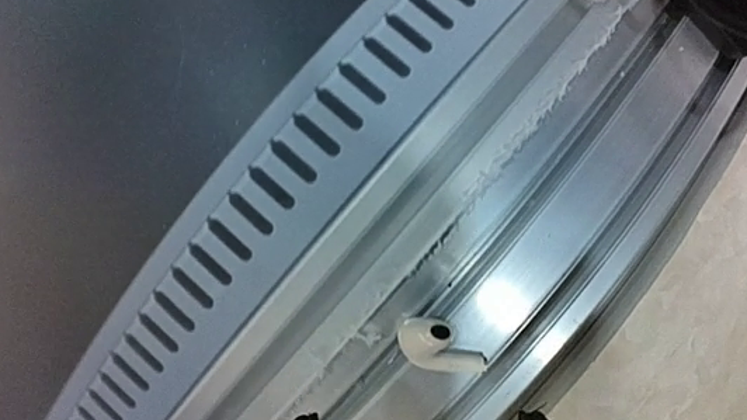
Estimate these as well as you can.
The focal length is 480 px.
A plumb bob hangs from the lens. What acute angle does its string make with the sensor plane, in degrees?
87 degrees
